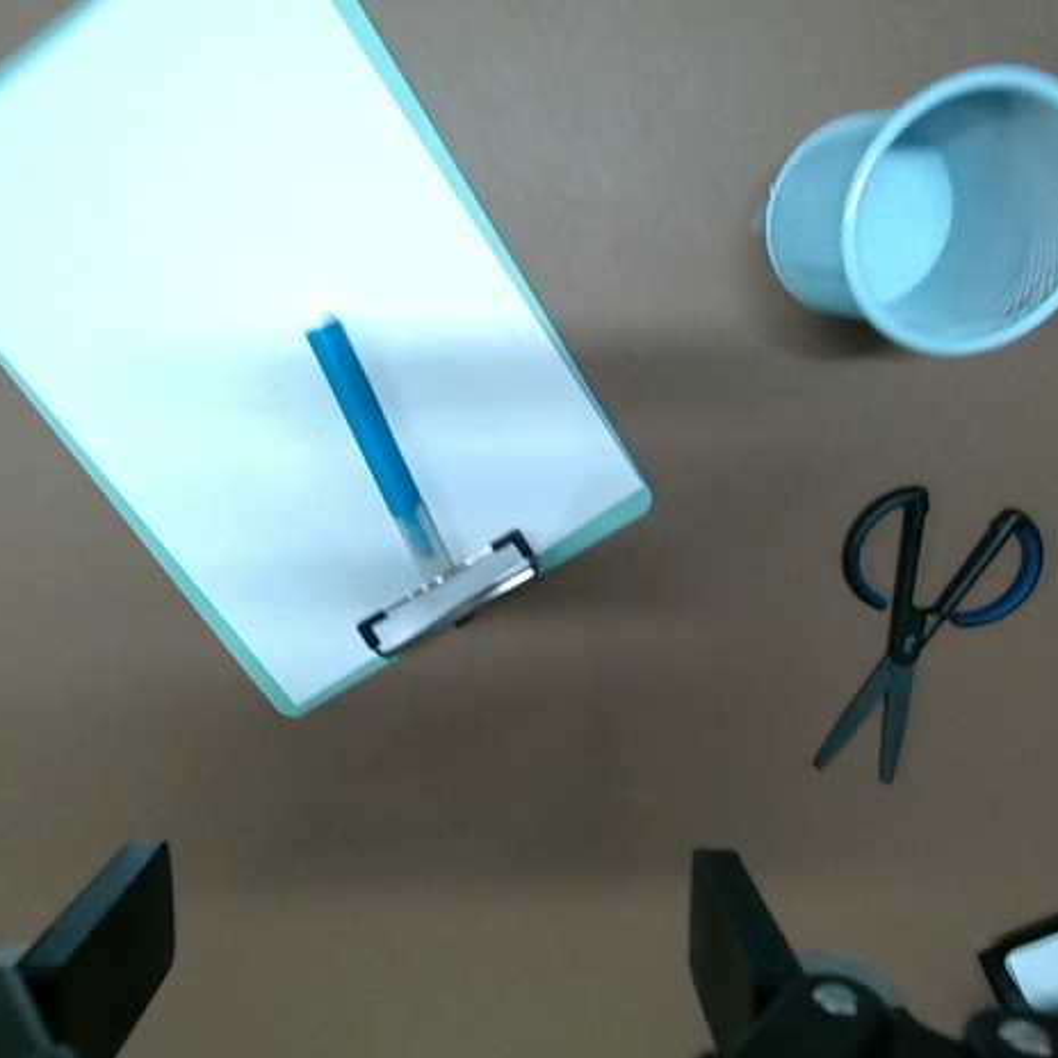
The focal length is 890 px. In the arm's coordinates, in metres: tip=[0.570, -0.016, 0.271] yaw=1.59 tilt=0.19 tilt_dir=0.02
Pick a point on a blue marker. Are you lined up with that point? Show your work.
Blue marker: at (338, 359)
Spot straight below the gripper: (469, 505)
Gap right in the picture: about -0.057 m
Gap up in the picture: about 0.071 m
Picture right, in the arm's axes = (cos(yaw), sin(yaw)) = (cos(1.59), sin(1.59)) = (-0.019, 1.000)
Picture up, in the arm's axes = (-sin(yaw), cos(yaw)) = (-1.000, -0.019)
Move = gap right * picture right + gap up * picture up = -0.057 * (-0.019, 1.000) + 0.071 * (-1.000, -0.019) = (-0.070, -0.058) m
Goal = tip + move = (0.570, -0.016) + (-0.070, -0.058) = (0.500, -0.074) m
Distance to move = sqrt((-0.070)^2 + (-0.058)^2) = 0.091 m
Lined up (within 0.02 m)? 0.091 >= 0.02, so no
